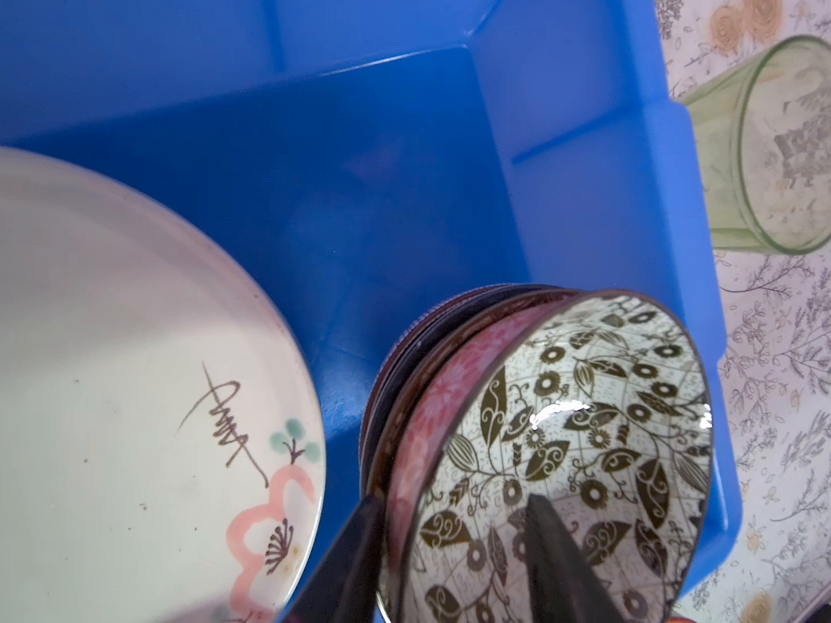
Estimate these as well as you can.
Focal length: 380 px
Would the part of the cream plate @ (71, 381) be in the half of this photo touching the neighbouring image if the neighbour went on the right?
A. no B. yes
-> A
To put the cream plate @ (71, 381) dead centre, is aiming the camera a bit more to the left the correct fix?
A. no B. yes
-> B
